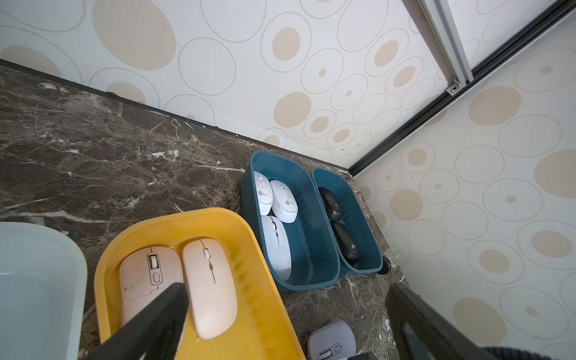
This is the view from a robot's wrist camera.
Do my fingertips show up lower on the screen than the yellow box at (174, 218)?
yes

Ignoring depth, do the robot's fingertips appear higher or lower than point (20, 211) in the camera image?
lower

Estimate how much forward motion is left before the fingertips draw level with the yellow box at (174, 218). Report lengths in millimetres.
124 millimetres

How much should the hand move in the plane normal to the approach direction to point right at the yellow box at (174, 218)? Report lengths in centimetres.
left 12.6 centimetres, down 5.2 centimetres

